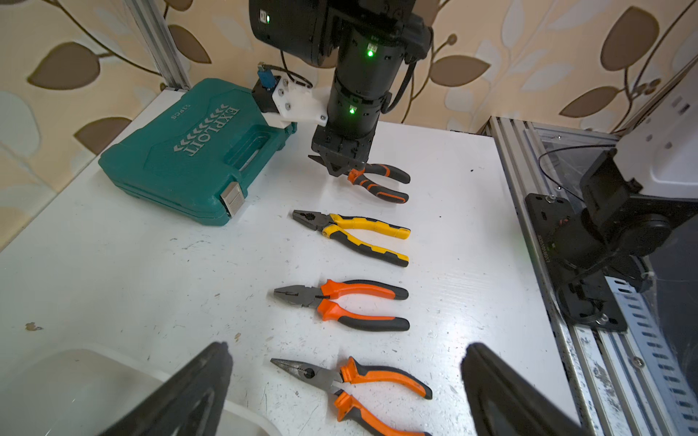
Input: what is distance of the yellow-and-black-handled steel pliers near [333, 223] to the camera
Report lengths in millimeters. A rough figure will do.
Output: approximately 346 mm
Input: How far does the dark handle near [374, 168] sit to either side of the jaws in millimeters? A rough figure will do.
Output: 43 mm to the right
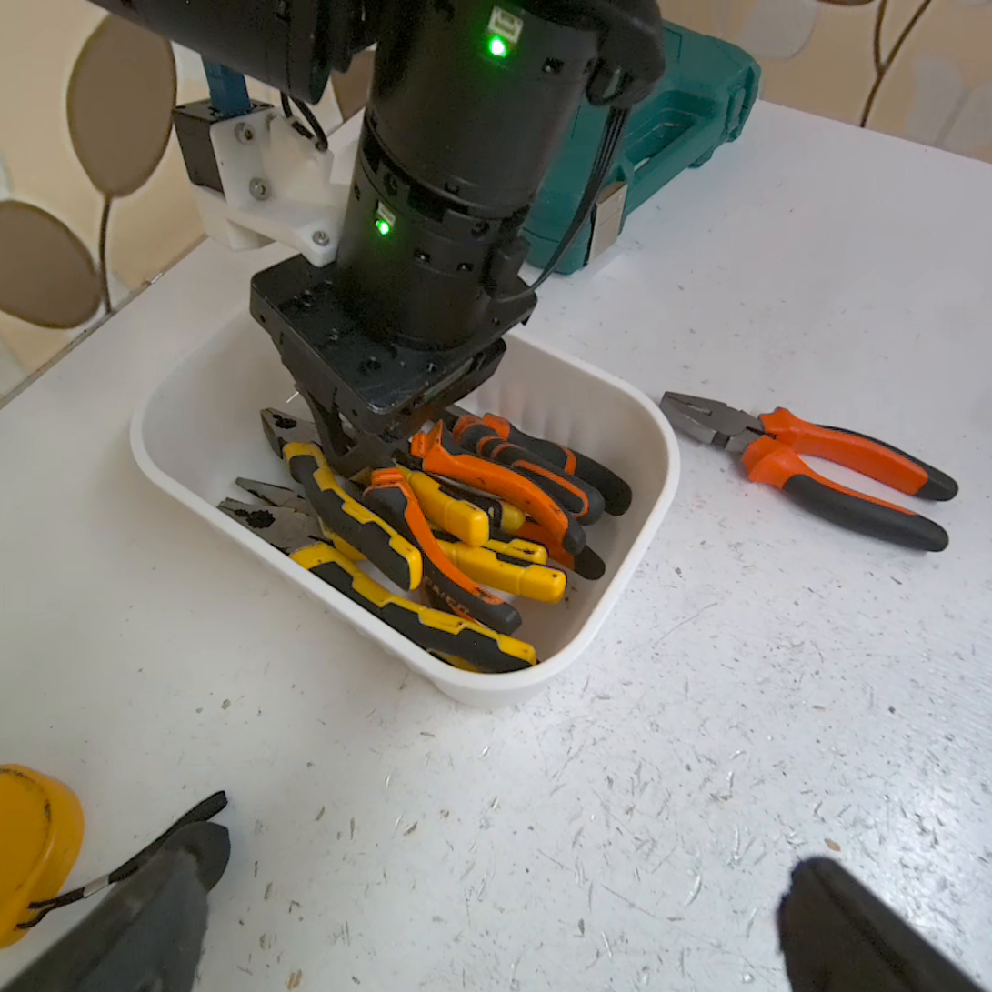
Input: what is distance of the dark handle near [857, 513] to the camera
Report lengths in millimeters. A rough figure will do.
Output: approximately 318 mm
Input: How far does the white storage box near [197, 425] sit to either side of the jaws in millimeters? A rough figure will do.
Output: 157 mm to the left
